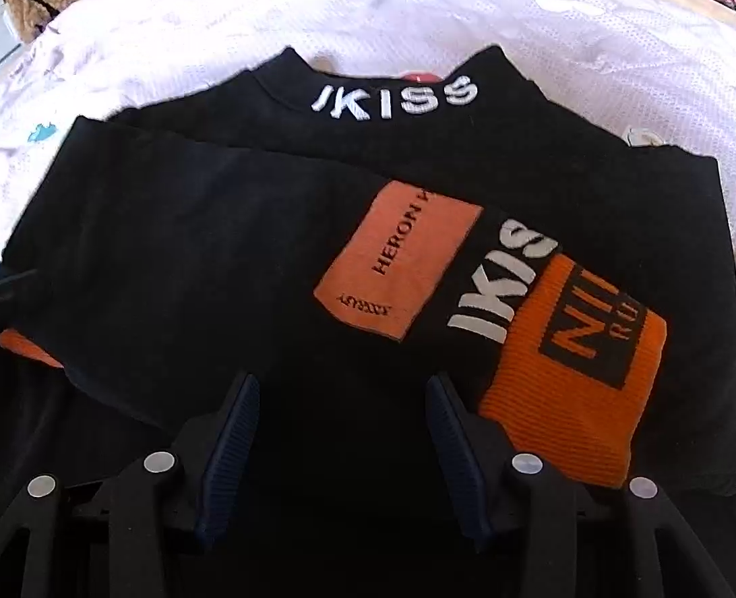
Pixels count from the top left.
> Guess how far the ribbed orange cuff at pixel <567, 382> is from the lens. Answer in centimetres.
11.6 centimetres
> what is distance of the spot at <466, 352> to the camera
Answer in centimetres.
12.7 centimetres
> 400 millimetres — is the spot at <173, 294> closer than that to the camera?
Yes
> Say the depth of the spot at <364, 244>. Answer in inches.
6.2 inches
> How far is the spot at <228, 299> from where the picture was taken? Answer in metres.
0.155 metres
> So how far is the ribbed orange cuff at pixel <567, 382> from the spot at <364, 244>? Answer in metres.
0.090 metres
